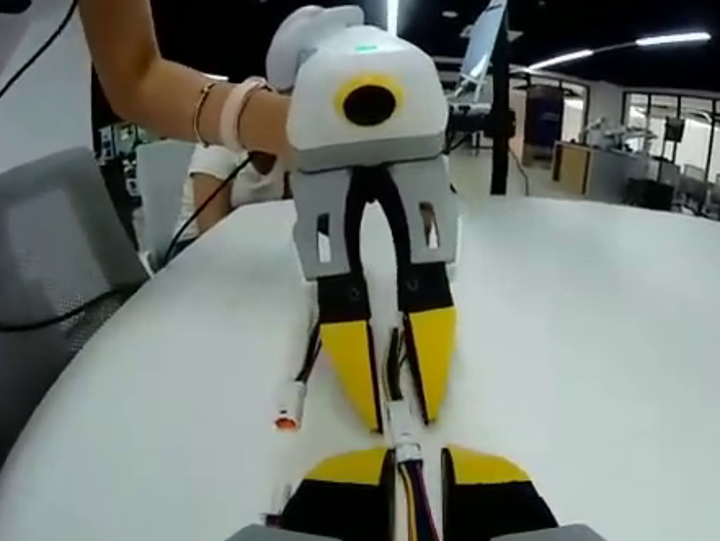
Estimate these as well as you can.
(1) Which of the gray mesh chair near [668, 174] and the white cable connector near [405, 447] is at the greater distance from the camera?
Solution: The gray mesh chair
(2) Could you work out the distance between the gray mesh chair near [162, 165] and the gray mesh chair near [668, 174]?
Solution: 6066 millimetres
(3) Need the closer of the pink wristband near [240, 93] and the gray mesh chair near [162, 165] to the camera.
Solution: The pink wristband
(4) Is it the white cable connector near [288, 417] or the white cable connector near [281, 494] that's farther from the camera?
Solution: The white cable connector near [288, 417]
